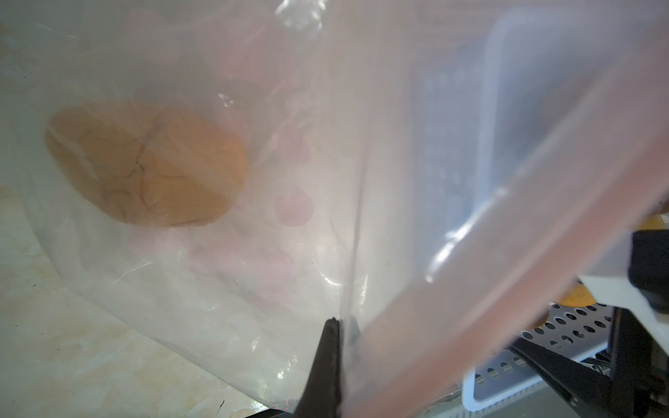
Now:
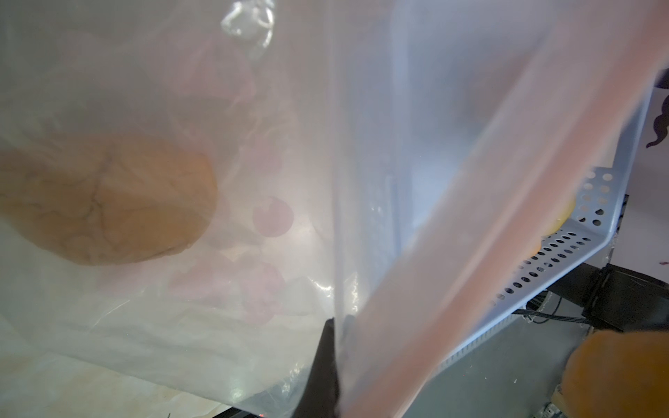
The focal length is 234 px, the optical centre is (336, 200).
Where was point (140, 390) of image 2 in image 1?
[204, 374]
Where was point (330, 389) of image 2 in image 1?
on the gripper
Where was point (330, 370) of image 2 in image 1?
on the gripper
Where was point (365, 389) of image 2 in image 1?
on the gripper
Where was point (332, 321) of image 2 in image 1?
on the gripper
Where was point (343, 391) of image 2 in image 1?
on the gripper
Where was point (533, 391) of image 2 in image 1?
out of view
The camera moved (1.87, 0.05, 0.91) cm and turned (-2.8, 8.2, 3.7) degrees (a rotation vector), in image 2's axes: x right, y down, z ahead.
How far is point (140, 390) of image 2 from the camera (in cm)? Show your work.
In image 1: (204, 374)
Lens distortion: small, but non-square pixels can throw off triangulation
Estimated depth ≈ 17.9 cm
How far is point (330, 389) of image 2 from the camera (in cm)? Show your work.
In image 1: it moves with the camera, so can't triangulate
Estimated depth ≈ 6.2 cm
